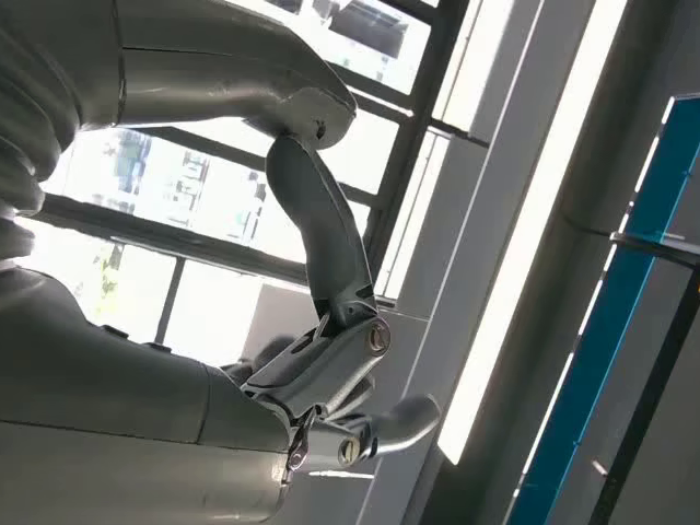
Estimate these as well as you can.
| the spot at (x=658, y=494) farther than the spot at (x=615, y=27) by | 0.24 m |
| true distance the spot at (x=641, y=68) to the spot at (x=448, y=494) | 1.95 m |
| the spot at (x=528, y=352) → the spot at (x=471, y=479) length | 0.62 m |
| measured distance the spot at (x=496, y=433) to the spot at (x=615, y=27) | 1.63 m |
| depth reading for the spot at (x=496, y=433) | 2.09 m |
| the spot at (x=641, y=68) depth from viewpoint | 1.89 m |
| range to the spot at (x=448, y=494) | 2.02 m |
